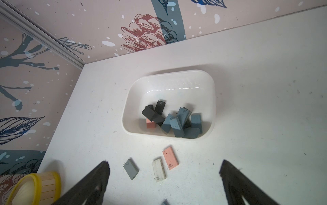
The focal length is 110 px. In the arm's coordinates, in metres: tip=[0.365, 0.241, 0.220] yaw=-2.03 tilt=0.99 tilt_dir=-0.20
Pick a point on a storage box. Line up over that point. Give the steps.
Storage box: pixel (177, 78)
Going straight down, the gripper lands at: (197, 165)
Error right in the picture ~ -0.023 m
Error up in the picture ~ 0.203 m
Picture right, in the arm's axes = (cos(yaw), sin(yaw)) = (cos(-2.03), sin(-2.03)) = (-0.443, -0.896)
Picture up, in the arm's axes = (-sin(yaw), cos(yaw)) = (0.896, -0.443)
Move = error right * picture right + error up * picture up = -0.023 * (-0.443, -0.896) + 0.203 * (0.896, -0.443) = (0.192, -0.069) m
Target = tip + move = (0.365, 0.241) + (0.192, -0.069) = (0.557, 0.172) m
Distance to move = sqrt(0.192**2 + (-0.069)**2) = 0.204 m
Already lined up (within 0.02 m)? 0.204 >= 0.02, so no
